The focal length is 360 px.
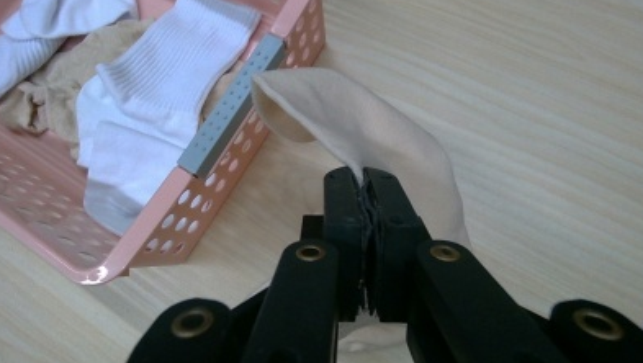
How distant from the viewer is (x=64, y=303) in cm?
24.1

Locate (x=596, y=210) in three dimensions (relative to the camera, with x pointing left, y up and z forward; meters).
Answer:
(-0.169, -0.018, 0.215)

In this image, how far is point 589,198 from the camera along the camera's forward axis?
21.7 centimetres

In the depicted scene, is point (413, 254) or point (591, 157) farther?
point (591, 157)

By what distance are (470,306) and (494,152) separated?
0.654 feet

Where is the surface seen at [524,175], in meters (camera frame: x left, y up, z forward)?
(-0.130, 0.004, 0.225)

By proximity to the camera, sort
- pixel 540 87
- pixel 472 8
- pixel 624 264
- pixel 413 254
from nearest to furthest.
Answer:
pixel 413 254, pixel 624 264, pixel 540 87, pixel 472 8

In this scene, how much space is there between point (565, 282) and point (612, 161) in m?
0.084

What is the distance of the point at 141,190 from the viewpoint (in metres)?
0.239

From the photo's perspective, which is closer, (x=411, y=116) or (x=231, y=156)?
(x=231, y=156)

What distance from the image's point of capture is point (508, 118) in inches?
9.25

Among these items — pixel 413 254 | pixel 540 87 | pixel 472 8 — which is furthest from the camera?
pixel 472 8

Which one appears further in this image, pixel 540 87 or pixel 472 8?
pixel 472 8

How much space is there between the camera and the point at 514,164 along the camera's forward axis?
22.7 centimetres

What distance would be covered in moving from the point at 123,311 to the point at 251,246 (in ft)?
0.306

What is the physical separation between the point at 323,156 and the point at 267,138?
4.2cm

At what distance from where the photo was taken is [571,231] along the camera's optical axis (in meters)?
0.213

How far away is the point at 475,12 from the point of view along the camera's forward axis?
25.7 cm

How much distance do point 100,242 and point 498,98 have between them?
0.262m

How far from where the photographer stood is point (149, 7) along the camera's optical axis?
29.0 centimetres

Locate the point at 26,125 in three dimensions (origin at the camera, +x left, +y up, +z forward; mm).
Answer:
(218, 42, 264)

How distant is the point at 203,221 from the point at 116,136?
84mm

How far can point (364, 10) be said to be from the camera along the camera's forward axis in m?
0.268
